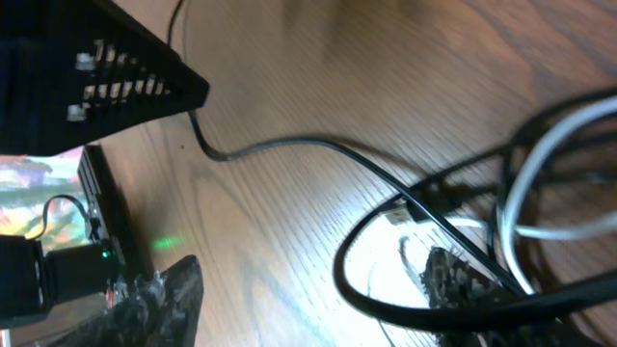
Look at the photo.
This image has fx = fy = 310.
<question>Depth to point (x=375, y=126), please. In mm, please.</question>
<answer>183 mm</answer>
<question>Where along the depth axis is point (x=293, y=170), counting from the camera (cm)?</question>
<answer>22.6 cm</answer>
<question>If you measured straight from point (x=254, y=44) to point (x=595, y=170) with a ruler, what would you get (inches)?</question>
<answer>8.8 in</answer>
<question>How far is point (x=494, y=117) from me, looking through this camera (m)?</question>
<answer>0.144 m</answer>
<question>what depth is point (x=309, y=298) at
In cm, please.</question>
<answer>21.9 cm</answer>
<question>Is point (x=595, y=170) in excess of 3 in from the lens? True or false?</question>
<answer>True</answer>
